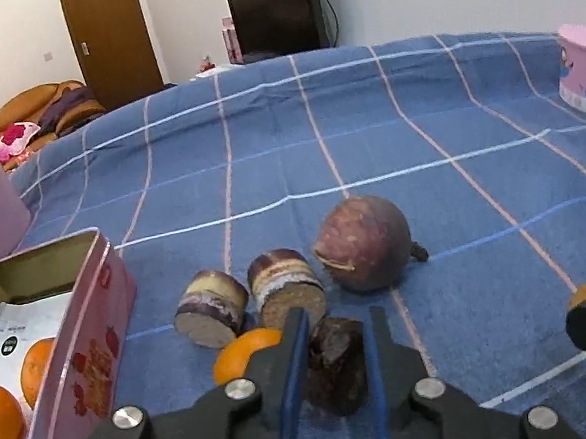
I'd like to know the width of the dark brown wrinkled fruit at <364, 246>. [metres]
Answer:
0.045 m
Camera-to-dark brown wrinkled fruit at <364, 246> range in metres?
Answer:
0.167 m
